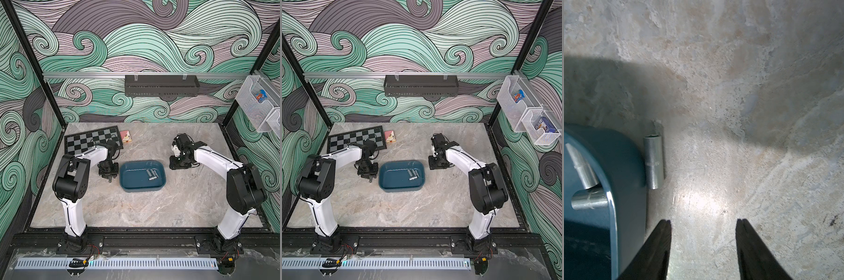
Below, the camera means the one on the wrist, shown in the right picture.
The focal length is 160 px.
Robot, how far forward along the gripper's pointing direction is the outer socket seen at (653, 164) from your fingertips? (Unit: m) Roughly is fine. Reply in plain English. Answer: The outer socket seen at (653, 164) is 0.05 m ahead.
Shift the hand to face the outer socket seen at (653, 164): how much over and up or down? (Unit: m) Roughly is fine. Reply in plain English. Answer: Needs 0.04 m to the left and 0.00 m up to point at the outer socket seen at (653, 164).
